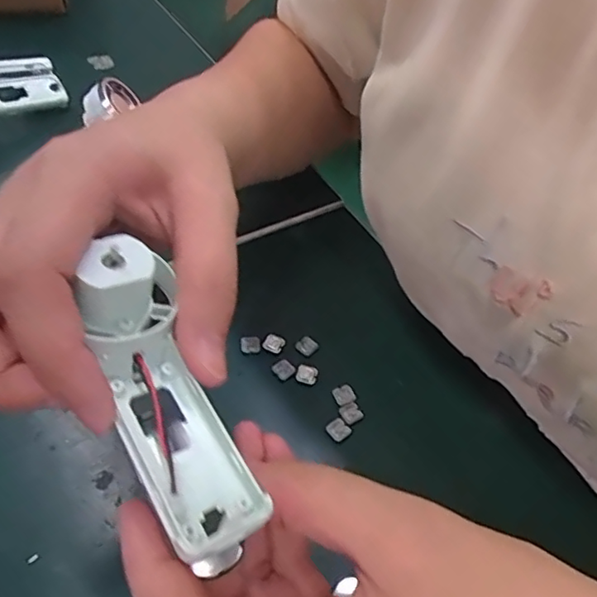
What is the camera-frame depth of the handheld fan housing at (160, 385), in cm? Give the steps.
Opposite edges: (96, 240), (235, 564)
Actual size across the line of sight ≈ 9.4 cm
Size in the image = √((235 - 96)² + (564 - 240)²) = 353 px
Focal length ≈ 580 px
Distance = focal length · actual size / size in the image = 580 · 9.4 / 353 = 15.4 cm
